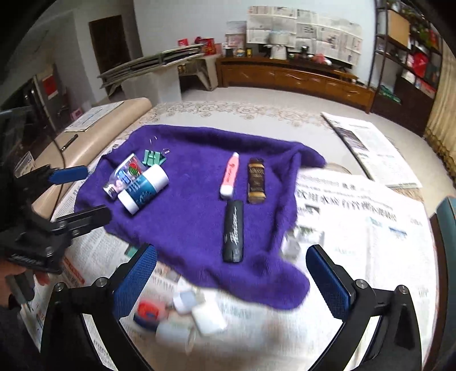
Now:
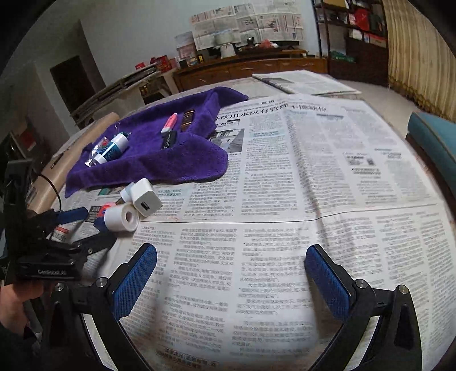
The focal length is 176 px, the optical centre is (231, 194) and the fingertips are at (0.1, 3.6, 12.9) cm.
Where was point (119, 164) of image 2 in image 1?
[168, 252]
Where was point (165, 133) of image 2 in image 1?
[227, 200]
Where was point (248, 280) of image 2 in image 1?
out of view
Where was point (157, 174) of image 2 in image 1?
[225, 287]
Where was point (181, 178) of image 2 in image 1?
[253, 299]
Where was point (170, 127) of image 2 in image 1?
[233, 188]
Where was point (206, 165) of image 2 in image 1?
[286, 294]
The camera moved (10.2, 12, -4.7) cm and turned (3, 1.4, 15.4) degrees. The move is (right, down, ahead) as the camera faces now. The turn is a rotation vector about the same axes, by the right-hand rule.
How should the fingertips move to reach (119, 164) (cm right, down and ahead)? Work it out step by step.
Same point in image 1: (168, 252)
Lens distortion: too large to triangulate
Estimated depth ≈ 19.8 cm
Right of the camera ≈ -14.9 cm
Down from the camera ≈ -4.1 cm
Offset = (right, down, depth) − fingertips = (-14.9, -4.1, 19.8) − (0.1, 3.6, 12.9) = (-15.0, -7.7, 6.9) cm
Between the fingers? no
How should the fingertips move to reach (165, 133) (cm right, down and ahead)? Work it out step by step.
Same point in image 1: (227, 200)
Lens distortion: small
Corrected for the turn = (227, 200) rotated by (-3, -1.4, -15.4) degrees = (226, 211)
Disparity in y = 211 − 133 = 78 px
Pixels from centre = 211 − 194 = 17 px
Depth = (focal length × move down − pixels from centre × move ahead) ÷ disparity = (176 × 12 − 17 × (-4.7)) ÷ 78 = (2112 − (-79.9)) ÷ 78 = 2191.9 ÷ 78 = 28.1 cm
Right of the camera ≈ -11.7 cm
Down from the camera ≈ -10.7 cm
Offset = (right, down, depth) − fingertips = (-11.7, -10.7, 28.1) − (0.1, 3.6, 12.9) = (-11.8, -14.3, 15.2) cm
Between the fingers? no
